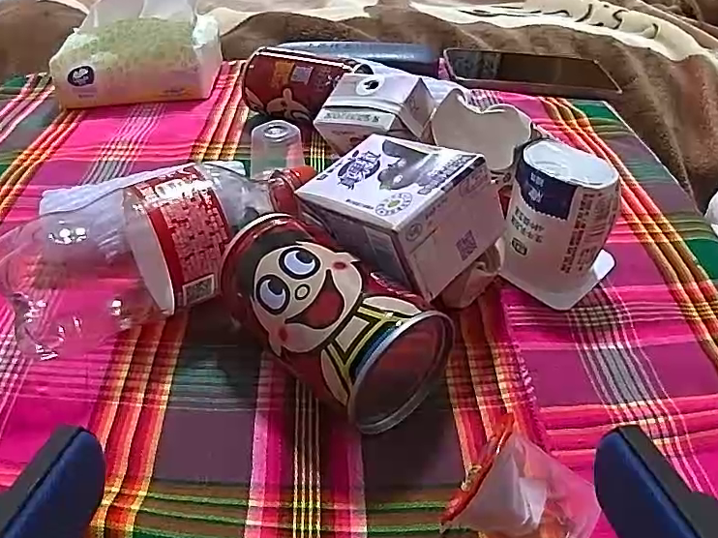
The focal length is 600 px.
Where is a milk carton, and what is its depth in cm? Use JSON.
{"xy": [407, 203], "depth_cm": 20.8}
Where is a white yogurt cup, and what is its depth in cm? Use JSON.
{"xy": [558, 209], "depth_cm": 25.0}
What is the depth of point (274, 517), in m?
0.181
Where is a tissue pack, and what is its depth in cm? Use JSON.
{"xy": [135, 52], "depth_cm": 43.3}
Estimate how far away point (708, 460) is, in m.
0.192
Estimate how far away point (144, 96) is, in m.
0.450
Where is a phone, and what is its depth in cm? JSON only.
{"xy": [530, 71], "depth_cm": 49.5}
